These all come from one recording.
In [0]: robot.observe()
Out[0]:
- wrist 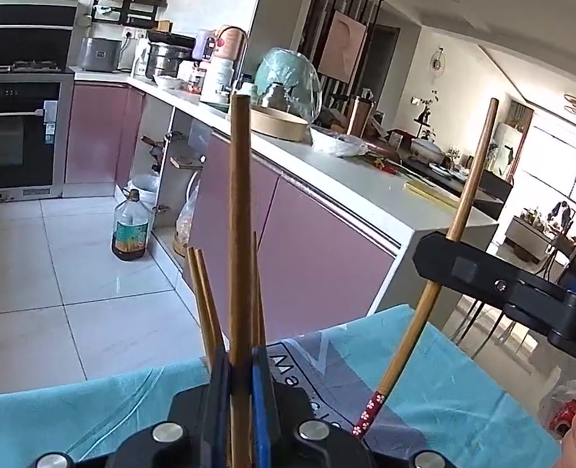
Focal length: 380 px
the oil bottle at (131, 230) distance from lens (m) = 1.62
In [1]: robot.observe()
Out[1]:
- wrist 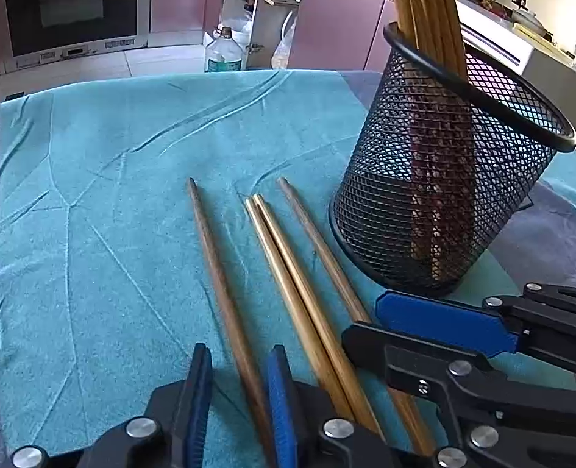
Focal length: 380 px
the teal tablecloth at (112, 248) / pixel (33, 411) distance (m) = 0.07
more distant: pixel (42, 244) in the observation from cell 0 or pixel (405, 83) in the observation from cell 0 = pixel (405, 83) in the observation from cell 0
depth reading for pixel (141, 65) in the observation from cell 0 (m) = 1.86
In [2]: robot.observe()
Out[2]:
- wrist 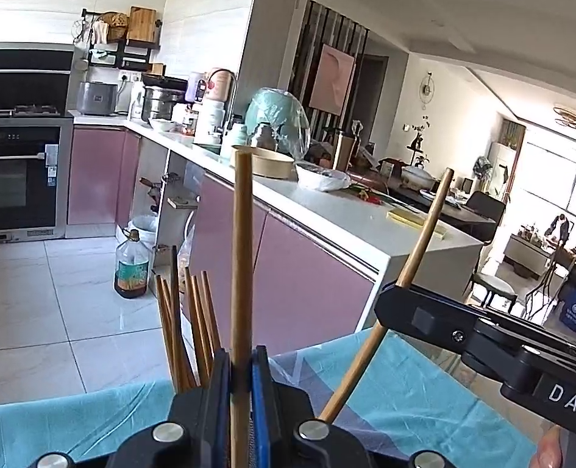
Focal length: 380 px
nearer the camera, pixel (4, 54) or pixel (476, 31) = pixel (4, 54)
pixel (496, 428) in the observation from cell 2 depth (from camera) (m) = 0.42
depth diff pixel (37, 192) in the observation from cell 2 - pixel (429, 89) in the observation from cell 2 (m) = -2.69
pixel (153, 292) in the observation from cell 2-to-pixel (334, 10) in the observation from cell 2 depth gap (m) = 1.49
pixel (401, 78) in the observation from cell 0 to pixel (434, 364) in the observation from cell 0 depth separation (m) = 3.66
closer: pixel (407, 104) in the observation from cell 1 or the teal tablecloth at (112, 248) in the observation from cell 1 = pixel (407, 104) in the observation from cell 1
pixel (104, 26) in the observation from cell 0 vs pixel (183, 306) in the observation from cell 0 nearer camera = pixel (183, 306) in the observation from cell 0
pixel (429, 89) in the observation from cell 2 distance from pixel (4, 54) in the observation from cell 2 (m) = 4.70
